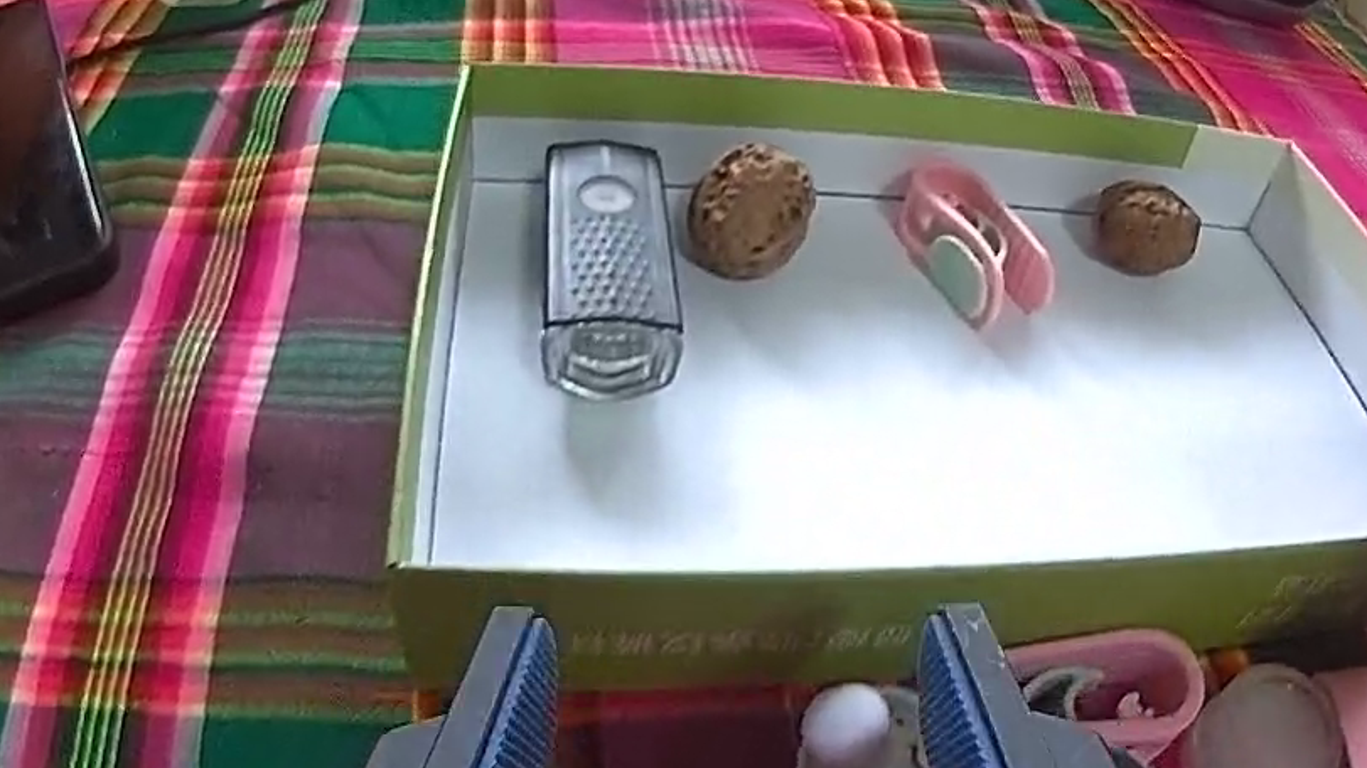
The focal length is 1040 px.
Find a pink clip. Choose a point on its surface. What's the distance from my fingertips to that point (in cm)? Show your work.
Where the fingertips would meet: pixel (732, 640), depth: about 13.1 cm
Pink clip: pixel (946, 209), depth: about 24.8 cm
Ahead = object depth - fingertip depth = 24.8 - 13.1 = 11.7 cm
Right of the fingertips: about 5.2 cm
Down from the fingertips: about -7.4 cm
Total distance = sqrt(ahead^2 + right^2 + down^2) = sqrt(11.7^2 + 5.2^2 + (-7.4)^2) = 14.8 cm
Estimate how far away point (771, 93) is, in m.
0.252
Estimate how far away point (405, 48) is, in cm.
30.6
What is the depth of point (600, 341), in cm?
19.9
